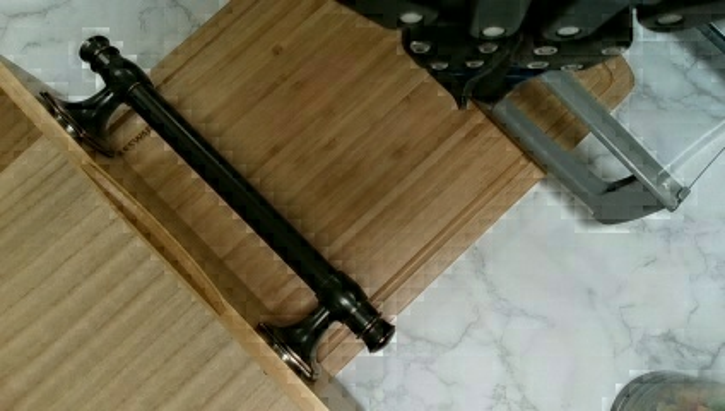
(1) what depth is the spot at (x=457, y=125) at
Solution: Approximately 43.6 centimetres
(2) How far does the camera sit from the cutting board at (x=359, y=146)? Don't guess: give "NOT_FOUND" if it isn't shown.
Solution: Approximately 43.7 centimetres
